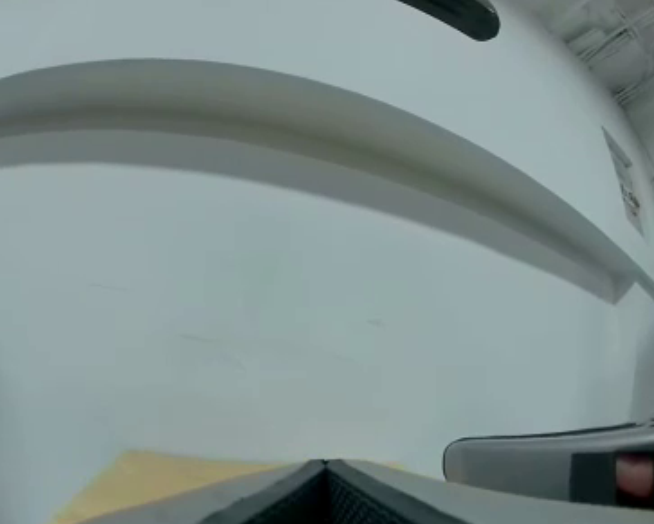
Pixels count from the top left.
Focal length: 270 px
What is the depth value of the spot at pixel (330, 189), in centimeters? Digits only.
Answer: 62.7
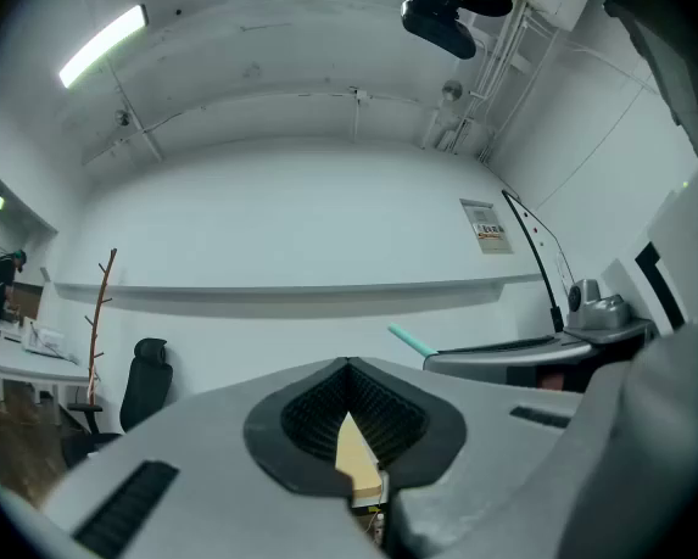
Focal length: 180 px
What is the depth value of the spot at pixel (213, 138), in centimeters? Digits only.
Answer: 134.0
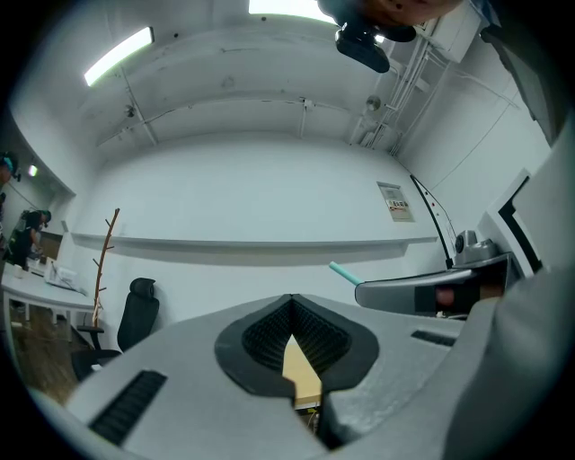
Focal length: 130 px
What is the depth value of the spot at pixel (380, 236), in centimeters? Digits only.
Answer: 110.6
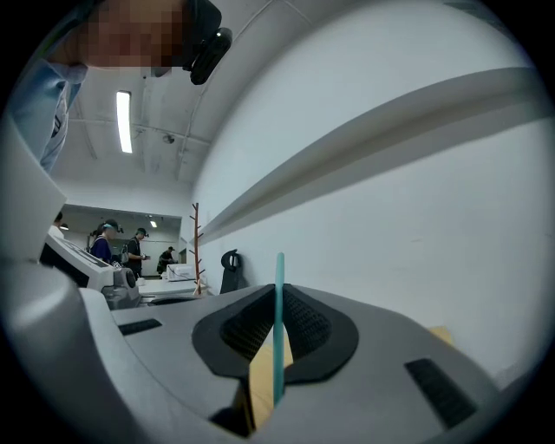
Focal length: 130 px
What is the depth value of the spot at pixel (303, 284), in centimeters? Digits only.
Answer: 61.2
